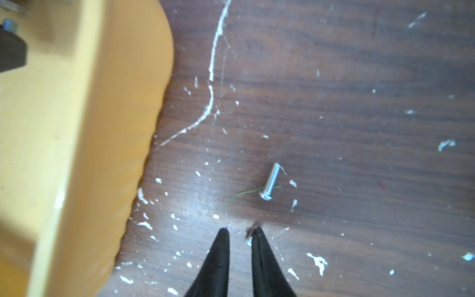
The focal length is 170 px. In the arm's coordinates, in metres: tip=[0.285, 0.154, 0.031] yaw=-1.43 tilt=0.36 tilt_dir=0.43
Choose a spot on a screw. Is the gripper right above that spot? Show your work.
Screw: at (264, 194)
Where the gripper would land: (241, 216)
Gap right in the image: about 0.016 m
Gap up in the image: about 0.018 m
Image right, in the arm's axes = (cos(yaw), sin(yaw)) = (cos(-1.43), sin(-1.43)) = (0.140, -0.990)
Image up, in the arm's axes = (-sin(yaw), cos(yaw)) = (0.990, 0.140)
Move = gap right * image right + gap up * image up = 0.016 * (0.140, -0.990) + 0.018 * (0.990, 0.140) = (0.020, -0.013) m
Goal = tip + move = (0.285, 0.154) + (0.020, -0.013) = (0.305, 0.141) m
Length of the move = sqrt(0.020^2 + (-0.013)^2) = 0.024 m
Lined up (within 0.02 m)? 0.024 >= 0.02, so no
